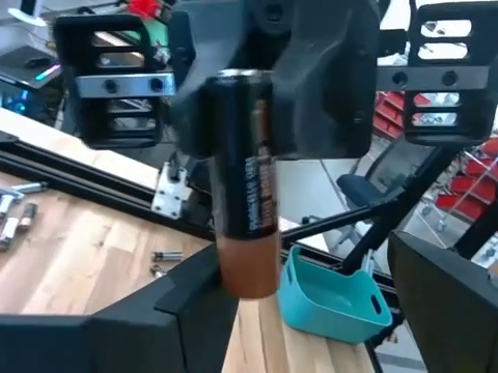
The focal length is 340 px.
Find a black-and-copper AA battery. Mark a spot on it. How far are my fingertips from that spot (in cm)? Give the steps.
Where the fingertips would meet: at (321, 248), depth ≈ 11.0 cm
Black-and-copper AA battery: at (239, 89), depth ≈ 6.6 cm
Ahead = object depth − fingertip depth = 6.6 − 11.0 = -4.4 cm
Right of the fingertips ≈ -2.0 cm
Down from the fingertips ≈ -3.9 cm
Distance = √(ahead² + right² + down²) = √((-4.4)² + (-2.0)² + (-3.9)²) = 6.2 cm
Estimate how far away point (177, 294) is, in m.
0.064
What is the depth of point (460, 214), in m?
4.829
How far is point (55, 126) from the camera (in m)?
1.675
